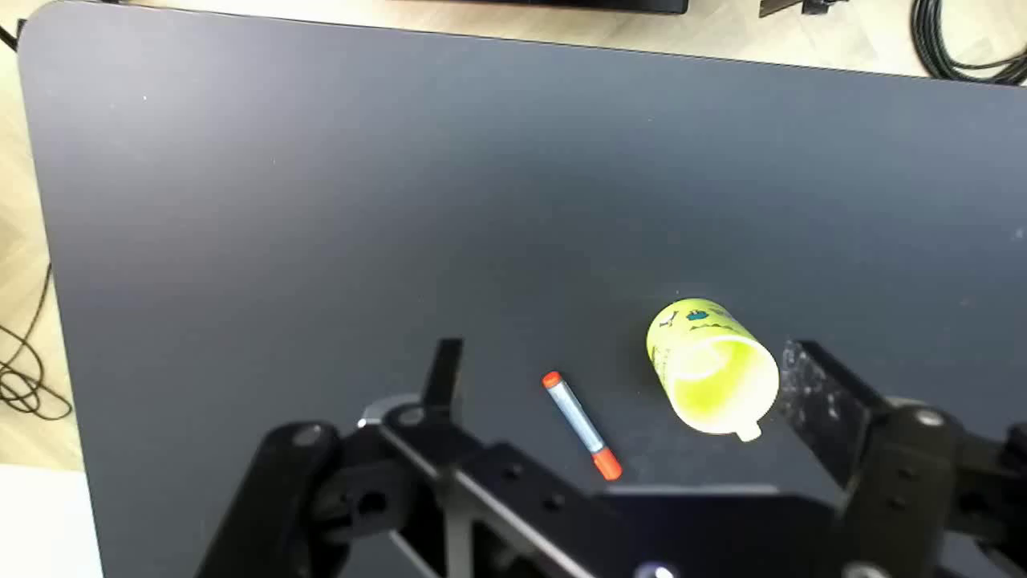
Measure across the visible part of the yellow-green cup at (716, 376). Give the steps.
True span: about 12.2 cm
Edge pixels: (655, 318), (760, 418)
Span in the image = sqrt((760 - 655)^2 + (418 - 318)^2) = 145 px
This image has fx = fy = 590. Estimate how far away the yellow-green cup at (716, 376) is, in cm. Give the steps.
Distance from the camera = focal length * true span / span in the image = 590 * 12.2 / 145 = 49.6 cm
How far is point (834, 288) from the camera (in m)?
0.54
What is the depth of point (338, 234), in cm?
53.0
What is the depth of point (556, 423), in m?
0.59
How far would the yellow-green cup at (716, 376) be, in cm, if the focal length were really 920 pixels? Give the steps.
Distance from the camera = focal length * true span / span in the image = 920 * 12.2 / 145 = 77.4 cm
